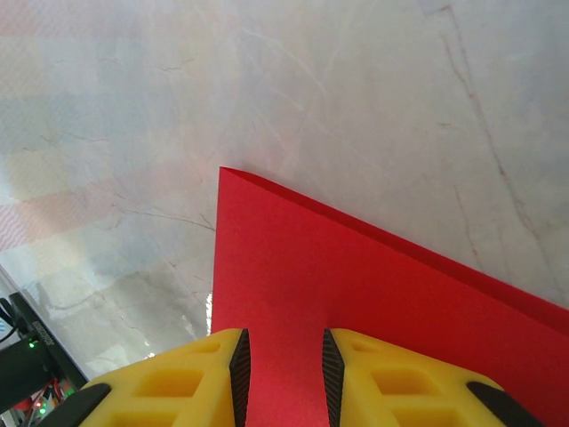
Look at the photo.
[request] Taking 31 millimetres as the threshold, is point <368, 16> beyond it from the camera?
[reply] yes
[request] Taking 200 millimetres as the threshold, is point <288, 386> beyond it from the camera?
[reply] no
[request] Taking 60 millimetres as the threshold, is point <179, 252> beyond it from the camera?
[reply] yes
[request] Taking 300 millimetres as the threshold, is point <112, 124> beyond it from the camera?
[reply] no
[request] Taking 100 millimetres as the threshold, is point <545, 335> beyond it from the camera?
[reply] no
